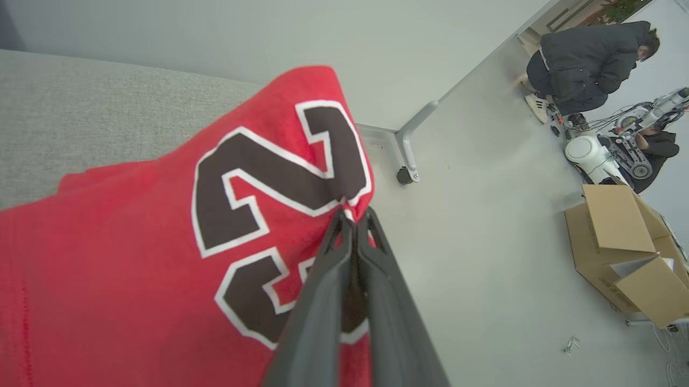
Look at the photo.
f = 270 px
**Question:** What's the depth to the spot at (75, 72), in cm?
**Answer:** It's 21.6 cm away.

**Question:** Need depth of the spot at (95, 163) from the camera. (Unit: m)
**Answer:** Somewhere near 0.192 m.

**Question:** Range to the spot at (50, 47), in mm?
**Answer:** I'd estimate 327 mm.

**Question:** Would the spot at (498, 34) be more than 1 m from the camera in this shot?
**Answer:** No.

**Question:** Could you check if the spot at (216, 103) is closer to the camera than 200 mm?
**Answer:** No.

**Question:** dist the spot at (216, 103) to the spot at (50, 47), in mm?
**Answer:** About 280 mm, straight-line.

